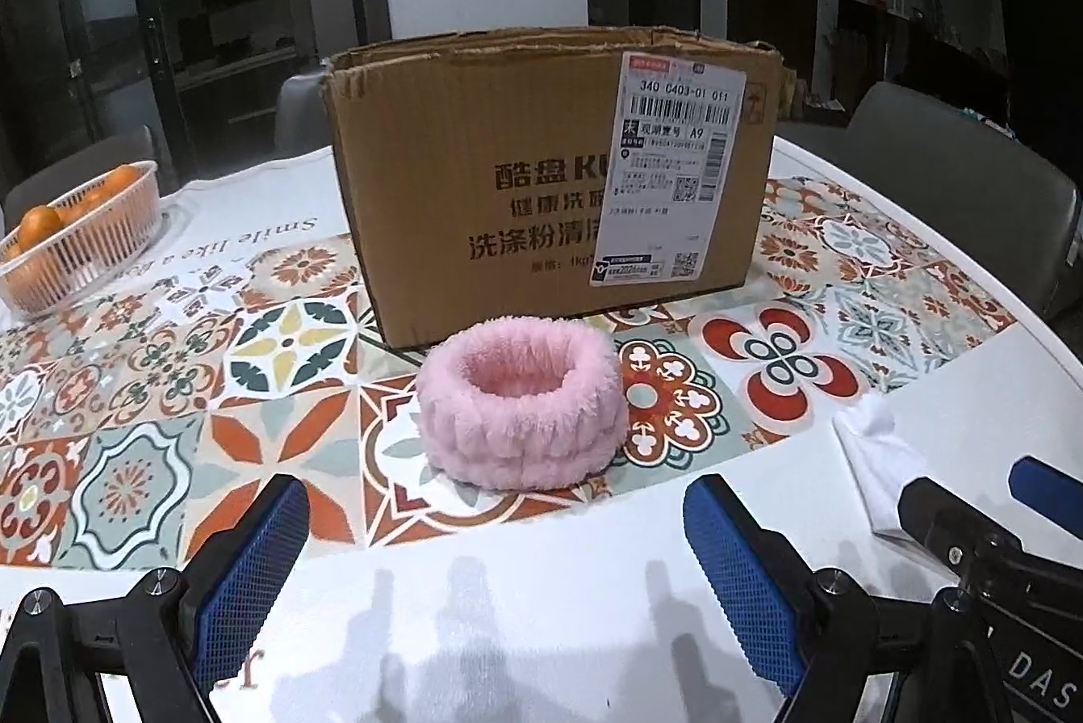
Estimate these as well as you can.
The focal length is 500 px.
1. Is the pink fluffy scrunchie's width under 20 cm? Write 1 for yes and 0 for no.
1
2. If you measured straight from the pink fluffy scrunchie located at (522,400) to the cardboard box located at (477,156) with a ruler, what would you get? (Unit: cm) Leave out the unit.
10.9
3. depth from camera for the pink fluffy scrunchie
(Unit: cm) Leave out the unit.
16.9
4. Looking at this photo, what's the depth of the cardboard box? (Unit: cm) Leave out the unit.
20.6
